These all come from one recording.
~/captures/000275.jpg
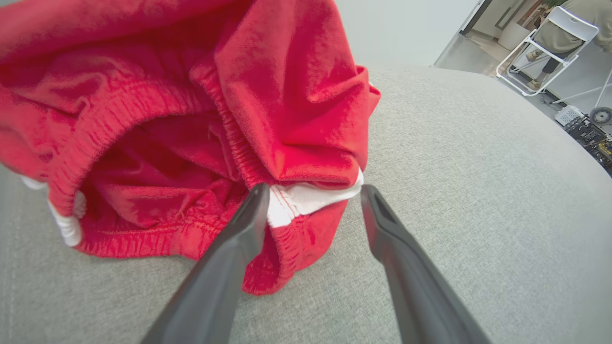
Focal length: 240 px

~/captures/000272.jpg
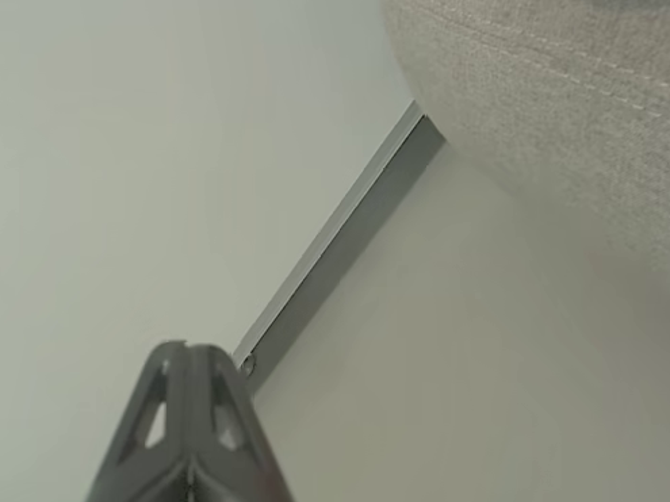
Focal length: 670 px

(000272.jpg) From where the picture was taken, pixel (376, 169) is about 73.3 cm away.
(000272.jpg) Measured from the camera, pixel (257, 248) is 71.8 cm away.
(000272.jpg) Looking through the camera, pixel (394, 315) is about 72.3 cm away.
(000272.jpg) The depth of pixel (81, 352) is 68.6 cm.
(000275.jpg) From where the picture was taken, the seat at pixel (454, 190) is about 24.4 cm away.
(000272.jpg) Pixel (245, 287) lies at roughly 73.6 cm from the camera.
